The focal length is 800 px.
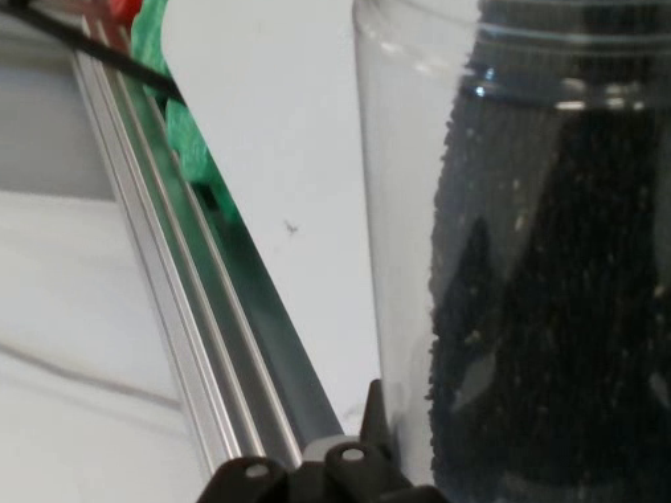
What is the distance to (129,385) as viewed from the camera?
0.688m

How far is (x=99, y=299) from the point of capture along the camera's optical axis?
2.475 ft

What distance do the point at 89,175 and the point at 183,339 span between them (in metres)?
0.296

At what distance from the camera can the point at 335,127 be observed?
1.556 ft

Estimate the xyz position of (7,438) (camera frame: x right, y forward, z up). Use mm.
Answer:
(-247, 613, -142)

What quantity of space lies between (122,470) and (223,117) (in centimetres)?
28.6

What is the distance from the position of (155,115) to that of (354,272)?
1.714ft

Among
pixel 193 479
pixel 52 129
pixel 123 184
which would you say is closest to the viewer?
pixel 193 479

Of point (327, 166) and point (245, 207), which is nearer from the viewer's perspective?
point (327, 166)

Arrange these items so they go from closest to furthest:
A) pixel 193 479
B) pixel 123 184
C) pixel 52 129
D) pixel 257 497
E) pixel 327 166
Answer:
1. pixel 257 497
2. pixel 327 166
3. pixel 193 479
4. pixel 123 184
5. pixel 52 129

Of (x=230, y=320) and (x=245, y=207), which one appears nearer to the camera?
(x=245, y=207)

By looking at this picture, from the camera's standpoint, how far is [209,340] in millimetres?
659

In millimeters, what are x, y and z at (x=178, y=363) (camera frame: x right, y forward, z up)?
(-134, 683, -95)

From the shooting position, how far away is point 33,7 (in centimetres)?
68.8

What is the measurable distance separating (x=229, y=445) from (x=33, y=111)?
1.714 feet

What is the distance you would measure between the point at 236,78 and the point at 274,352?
242 millimetres

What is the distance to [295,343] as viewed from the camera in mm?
802

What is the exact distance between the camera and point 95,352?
70.5cm

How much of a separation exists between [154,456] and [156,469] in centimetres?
1.3

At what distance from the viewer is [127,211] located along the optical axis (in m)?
0.818

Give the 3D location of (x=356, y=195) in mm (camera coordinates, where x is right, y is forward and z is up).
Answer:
(12, 451, 32)

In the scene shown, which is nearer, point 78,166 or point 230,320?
point 230,320

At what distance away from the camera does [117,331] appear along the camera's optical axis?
733 millimetres
